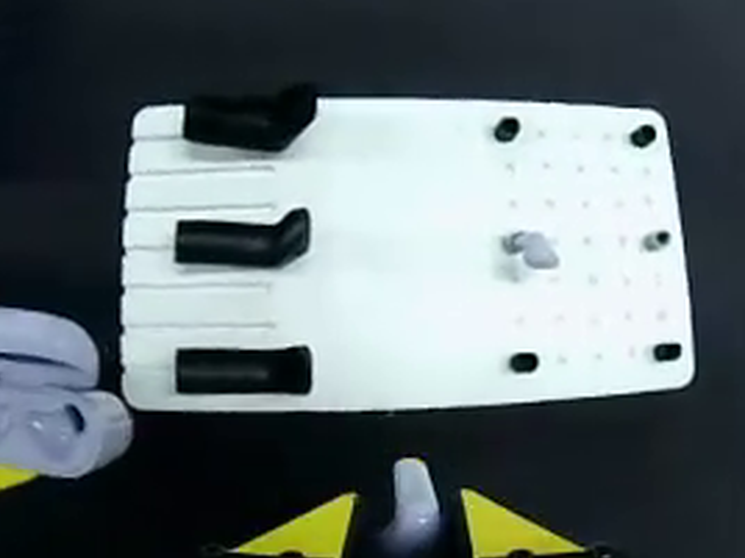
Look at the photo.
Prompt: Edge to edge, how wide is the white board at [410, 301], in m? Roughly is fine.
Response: 0.16 metres.

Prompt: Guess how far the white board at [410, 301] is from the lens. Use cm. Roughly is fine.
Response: 28 centimetres.

